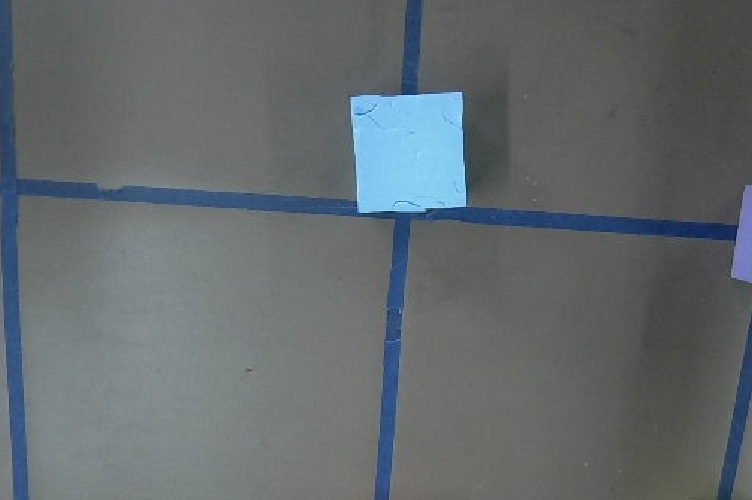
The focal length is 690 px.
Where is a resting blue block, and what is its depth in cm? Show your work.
Pixel: (408, 137)
Endpoints: (406, 95), (410, 211)
Size in pixels = sqrt((410 - 406)^2 + (211 - 95)^2) = 116 px
True size ≈ 6.1 cm
Depth = focal length * true size / size in pixels = 690 * 6.1 / 116 = 36.3 cm
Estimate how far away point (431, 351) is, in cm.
45.5
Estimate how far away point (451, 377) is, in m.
0.459
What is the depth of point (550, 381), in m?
0.461
